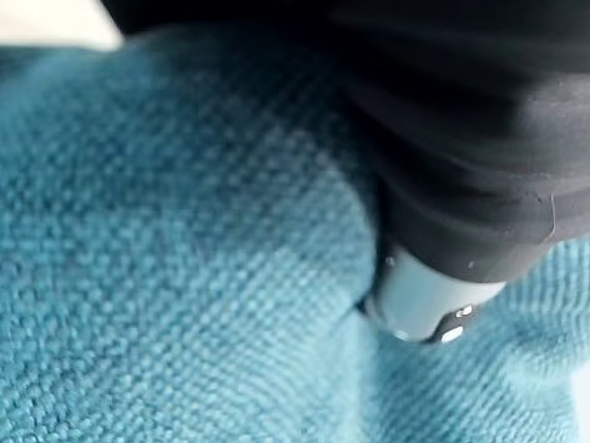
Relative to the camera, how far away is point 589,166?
53 mm

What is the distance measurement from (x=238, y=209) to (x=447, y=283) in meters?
0.038

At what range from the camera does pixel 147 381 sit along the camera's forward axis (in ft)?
0.212

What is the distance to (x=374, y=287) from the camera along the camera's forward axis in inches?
3.02

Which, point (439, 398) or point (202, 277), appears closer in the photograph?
point (202, 277)

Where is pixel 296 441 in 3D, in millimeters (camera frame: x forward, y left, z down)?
(79, 0, 44)

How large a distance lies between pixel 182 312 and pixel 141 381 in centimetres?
1.4

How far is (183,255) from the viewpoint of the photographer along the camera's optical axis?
0.205ft

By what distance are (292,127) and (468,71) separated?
1.06 inches

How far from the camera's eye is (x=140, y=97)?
0.064 meters

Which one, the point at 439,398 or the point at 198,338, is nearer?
the point at 198,338

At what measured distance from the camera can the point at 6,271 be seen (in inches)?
2.38

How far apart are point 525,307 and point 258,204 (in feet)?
0.202

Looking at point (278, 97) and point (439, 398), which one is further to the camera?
point (439, 398)

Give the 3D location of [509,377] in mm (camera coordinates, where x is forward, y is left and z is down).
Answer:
(89, -48, 35)

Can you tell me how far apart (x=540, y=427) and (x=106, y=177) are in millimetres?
107

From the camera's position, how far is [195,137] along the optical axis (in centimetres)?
6.3

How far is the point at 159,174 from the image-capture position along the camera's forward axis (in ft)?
0.203

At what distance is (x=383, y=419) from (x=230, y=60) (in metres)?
0.083

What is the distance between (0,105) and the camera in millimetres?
64

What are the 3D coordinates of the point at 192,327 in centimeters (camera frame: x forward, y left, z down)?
(6.4, 1.7, 1.7)
